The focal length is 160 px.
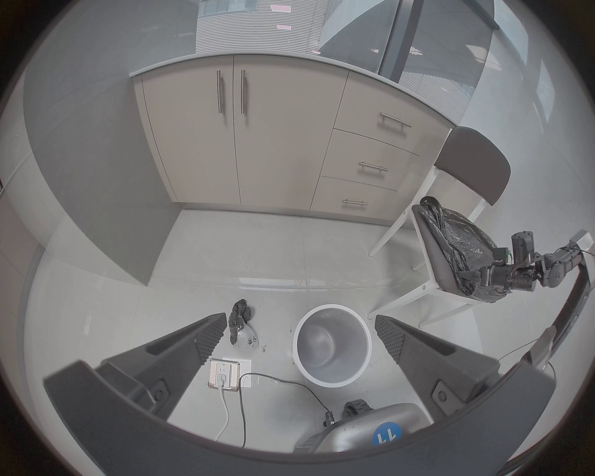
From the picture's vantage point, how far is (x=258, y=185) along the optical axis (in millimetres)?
736

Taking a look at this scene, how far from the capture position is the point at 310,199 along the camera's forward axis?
0.824 m

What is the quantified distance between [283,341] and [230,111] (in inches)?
35.20

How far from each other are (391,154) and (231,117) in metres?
0.680

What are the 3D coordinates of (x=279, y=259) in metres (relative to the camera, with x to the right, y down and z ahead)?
(-0.092, 0.107, 0.794)

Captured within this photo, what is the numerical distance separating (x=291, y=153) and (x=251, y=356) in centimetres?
82.4

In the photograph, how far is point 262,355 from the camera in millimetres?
526

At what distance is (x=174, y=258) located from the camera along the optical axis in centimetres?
68.6

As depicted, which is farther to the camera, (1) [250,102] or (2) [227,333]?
(2) [227,333]

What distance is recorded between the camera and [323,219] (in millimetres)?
1017

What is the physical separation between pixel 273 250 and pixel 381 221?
76.0 cm

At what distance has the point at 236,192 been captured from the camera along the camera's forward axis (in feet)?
2.486

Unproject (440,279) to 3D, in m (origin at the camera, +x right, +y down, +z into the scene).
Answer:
(0.386, 0.112, 0.334)

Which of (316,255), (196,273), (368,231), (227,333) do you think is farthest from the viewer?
(368,231)

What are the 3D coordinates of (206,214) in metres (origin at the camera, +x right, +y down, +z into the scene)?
(-0.552, -0.146, 0.889)

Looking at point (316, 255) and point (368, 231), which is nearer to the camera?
point (316, 255)

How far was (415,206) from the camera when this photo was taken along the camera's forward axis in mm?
549

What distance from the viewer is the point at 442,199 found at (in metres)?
0.799

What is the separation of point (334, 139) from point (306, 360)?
2.858 feet

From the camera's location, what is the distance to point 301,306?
672 millimetres

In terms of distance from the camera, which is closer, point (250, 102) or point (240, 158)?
point (250, 102)

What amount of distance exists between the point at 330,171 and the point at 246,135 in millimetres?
388

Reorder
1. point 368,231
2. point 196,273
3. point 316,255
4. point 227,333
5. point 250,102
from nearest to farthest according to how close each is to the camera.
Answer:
point 250,102, point 227,333, point 196,273, point 316,255, point 368,231
